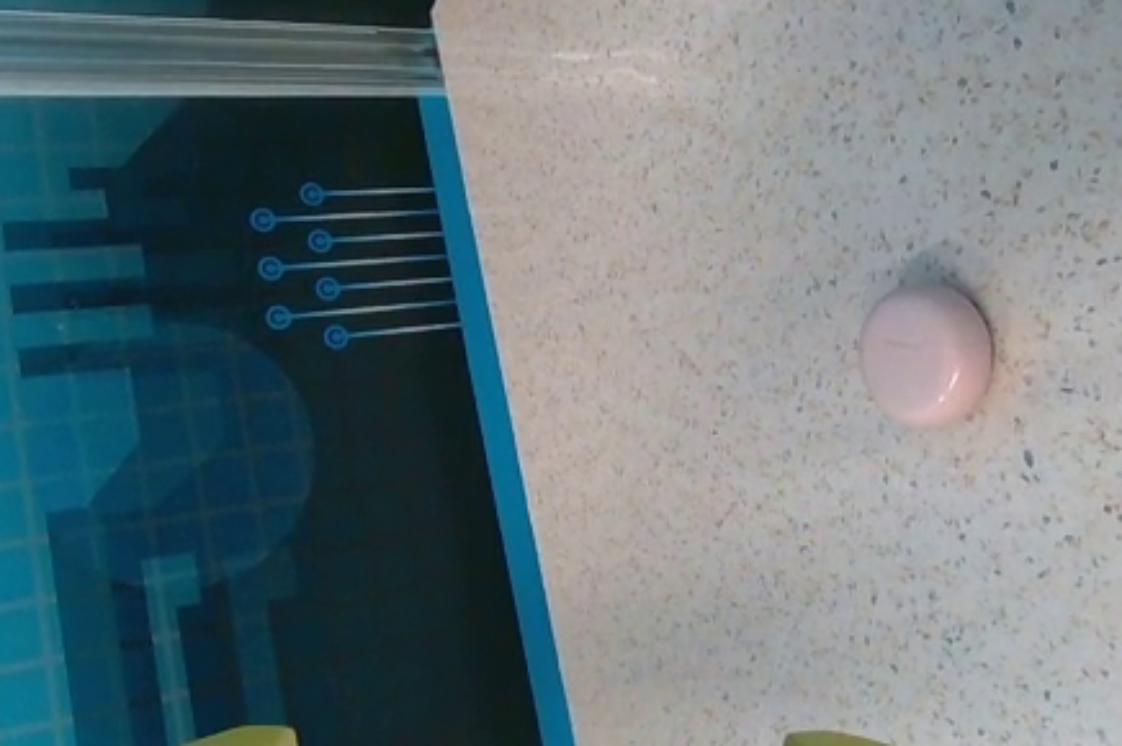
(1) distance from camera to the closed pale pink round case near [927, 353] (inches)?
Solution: I'd say 13.0 inches.
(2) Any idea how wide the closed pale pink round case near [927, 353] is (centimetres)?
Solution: The closed pale pink round case near [927, 353]: about 4.5 centimetres.
